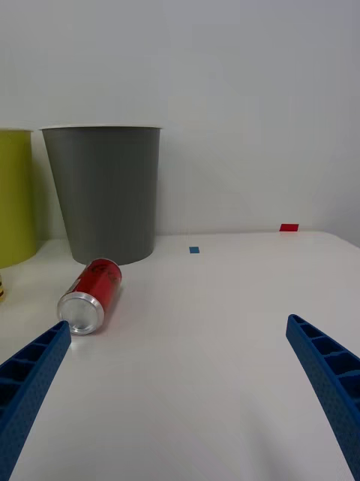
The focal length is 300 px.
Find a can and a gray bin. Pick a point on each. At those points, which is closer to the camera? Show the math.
Can: pixel (91, 294), depth ≈ 31.9 cm
Gray bin: pixel (105, 194), depth ≈ 46.6 cm
Comparison: 31.9 < 46.6
Closer to the camera: can
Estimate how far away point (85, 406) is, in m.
0.24
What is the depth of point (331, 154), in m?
0.65
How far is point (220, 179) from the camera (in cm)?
65.7
